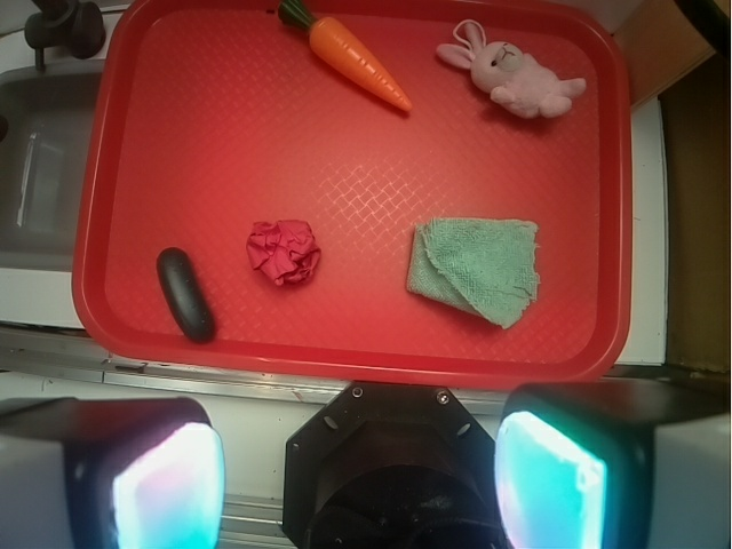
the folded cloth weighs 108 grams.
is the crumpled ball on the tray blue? no, it's pinkish red
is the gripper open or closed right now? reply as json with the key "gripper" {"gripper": "open"}
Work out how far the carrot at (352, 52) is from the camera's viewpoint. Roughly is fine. 11 inches
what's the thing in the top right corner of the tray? it's a small pink plush bunny.
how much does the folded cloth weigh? 108 grams
